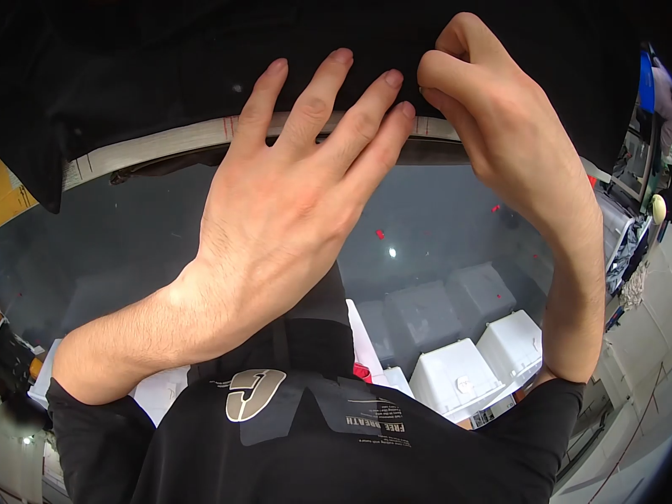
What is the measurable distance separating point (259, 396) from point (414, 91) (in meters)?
0.274

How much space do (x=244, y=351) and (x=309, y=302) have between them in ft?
0.493

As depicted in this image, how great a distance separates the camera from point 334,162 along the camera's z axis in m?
0.116

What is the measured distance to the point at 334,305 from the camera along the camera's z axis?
50.0cm

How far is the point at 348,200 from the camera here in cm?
12.5

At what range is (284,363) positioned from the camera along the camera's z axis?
1.219 ft

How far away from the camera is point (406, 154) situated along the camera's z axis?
257 mm

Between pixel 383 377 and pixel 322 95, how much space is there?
45.43 inches

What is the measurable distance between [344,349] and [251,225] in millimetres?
405

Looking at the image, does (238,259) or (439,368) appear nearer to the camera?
(238,259)

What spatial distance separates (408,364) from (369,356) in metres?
1.385

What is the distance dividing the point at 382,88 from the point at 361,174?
52 millimetres

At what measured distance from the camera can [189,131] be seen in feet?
0.393

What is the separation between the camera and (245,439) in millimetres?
158

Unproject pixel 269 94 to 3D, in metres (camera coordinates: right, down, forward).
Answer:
(-0.031, -0.079, 0.108)

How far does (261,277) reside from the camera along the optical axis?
12.0 centimetres

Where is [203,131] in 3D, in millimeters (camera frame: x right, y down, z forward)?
(-74, -71, 123)

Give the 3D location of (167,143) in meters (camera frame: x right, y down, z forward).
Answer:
(-0.097, -0.066, 0.119)

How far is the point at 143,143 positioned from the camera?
0.372 ft
